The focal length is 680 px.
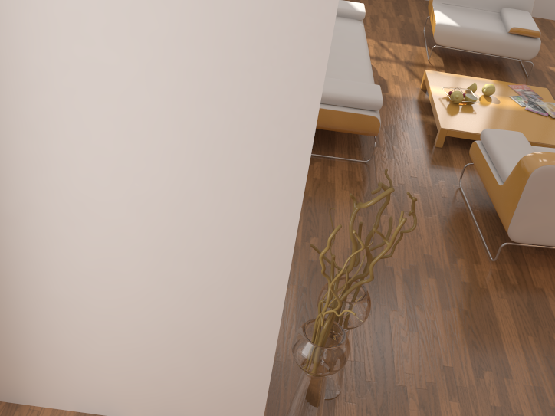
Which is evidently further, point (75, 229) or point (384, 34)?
point (384, 34)

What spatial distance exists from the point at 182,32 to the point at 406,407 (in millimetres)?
1831

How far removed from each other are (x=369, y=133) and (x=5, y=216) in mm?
2660

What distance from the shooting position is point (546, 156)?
3342 mm

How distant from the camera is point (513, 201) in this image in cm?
347

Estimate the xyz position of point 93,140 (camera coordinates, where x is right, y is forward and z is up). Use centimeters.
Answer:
(-51, 190, 19)

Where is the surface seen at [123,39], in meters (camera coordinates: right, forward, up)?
(-0.39, 1.72, 0.43)

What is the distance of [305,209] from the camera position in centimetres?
386

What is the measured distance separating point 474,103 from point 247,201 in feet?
11.4

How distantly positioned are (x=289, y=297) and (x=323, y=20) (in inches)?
71.5

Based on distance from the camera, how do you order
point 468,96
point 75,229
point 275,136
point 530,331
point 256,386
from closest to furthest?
point 275,136
point 75,229
point 256,386
point 530,331
point 468,96

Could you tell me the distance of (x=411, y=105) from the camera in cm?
520

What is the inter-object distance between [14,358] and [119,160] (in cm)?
97

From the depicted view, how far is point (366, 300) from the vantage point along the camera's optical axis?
249 centimetres

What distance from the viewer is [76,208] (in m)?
2.03

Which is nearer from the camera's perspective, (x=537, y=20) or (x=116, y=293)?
(x=116, y=293)

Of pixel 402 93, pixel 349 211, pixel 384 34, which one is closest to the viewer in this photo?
pixel 349 211

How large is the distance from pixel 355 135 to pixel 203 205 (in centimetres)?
282

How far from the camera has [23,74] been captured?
5.90ft

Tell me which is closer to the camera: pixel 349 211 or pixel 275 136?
pixel 275 136

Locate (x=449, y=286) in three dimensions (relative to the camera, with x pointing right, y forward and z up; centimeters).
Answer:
(88, 347, -40)

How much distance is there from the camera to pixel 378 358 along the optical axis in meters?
2.99

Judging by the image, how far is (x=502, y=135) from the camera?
157 inches
